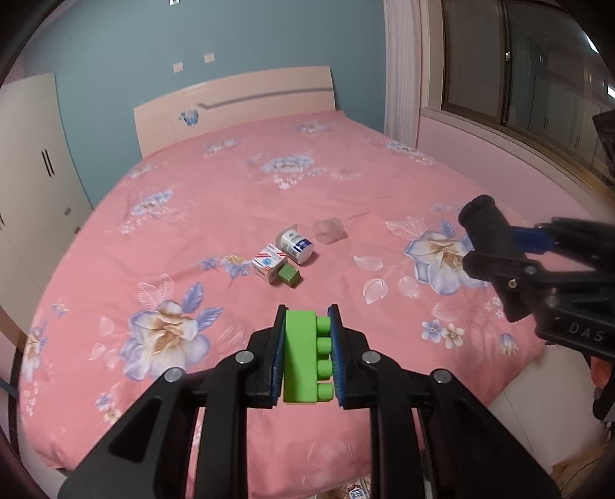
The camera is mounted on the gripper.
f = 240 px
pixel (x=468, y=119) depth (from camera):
1.3 metres
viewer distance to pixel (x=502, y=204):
0.6 metres
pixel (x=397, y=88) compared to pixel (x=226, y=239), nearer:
pixel (x=226, y=239)
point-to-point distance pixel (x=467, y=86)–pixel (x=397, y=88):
0.6 metres
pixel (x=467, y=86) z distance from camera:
1.2 metres
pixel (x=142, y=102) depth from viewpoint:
1.3 metres
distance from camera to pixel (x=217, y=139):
1.5 metres
